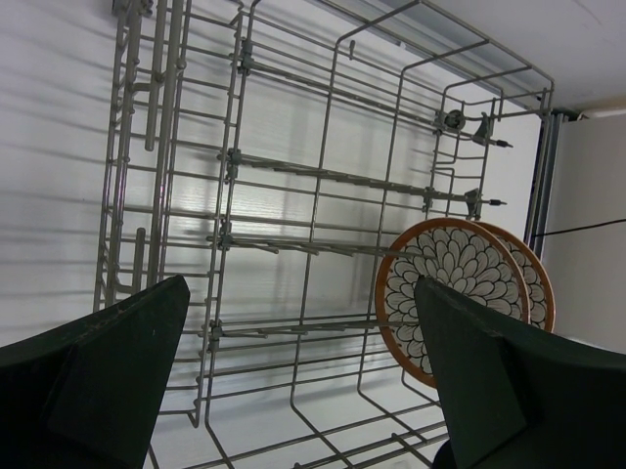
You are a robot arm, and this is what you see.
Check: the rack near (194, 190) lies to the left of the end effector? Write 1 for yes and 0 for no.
1

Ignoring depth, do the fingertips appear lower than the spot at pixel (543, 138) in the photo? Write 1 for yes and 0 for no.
1

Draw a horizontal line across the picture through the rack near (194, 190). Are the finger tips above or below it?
below

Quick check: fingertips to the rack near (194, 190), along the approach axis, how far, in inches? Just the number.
8.8

